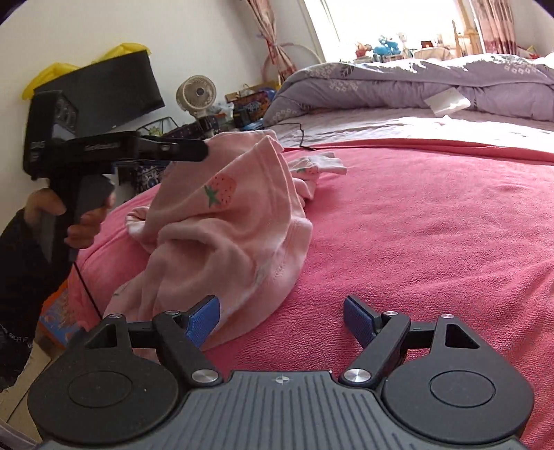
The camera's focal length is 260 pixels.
**At what distance from the camera does point (x=157, y=107) appear? Answer in a sentence.**
In this image, the depth of point (x=157, y=107) is roughly 1.56 m.

**Can you tell me which is farther away, point (x=162, y=169) or point (x=425, y=329)? Answer in a sentence.**
Of point (x=162, y=169) and point (x=425, y=329), the camera is farther from point (x=162, y=169).

**Measure the straight-line distance from point (x=279, y=83) to point (x=162, y=169). Answer in a sentence.**
Point (x=162, y=169) lies at a distance from point (x=279, y=83) of about 1.51 m.

**Estimate depth: point (x=488, y=123). Answer in a sentence.**
From the lens, point (x=488, y=123) is about 0.51 m away.

**Not the pixel distance, the real one: how far is point (x=488, y=123) from point (x=157, y=107)? Answer in a sentence.**
Taking depth into account, point (x=488, y=123) and point (x=157, y=107) are 1.94 m apart.

**Would you say point (x=279, y=83) sits under 0.9 m away from the camera? Return a boolean.**
False

**What is the depth value of point (x=422, y=72)? Answer in a sentence.**
Measured from the camera, point (x=422, y=72) is 0.72 m away.

**Give the depth of point (x=389, y=41) relative to the camera. Answer in a sentence.**
The distance between the camera and point (x=389, y=41) comes out to 2.13 m.

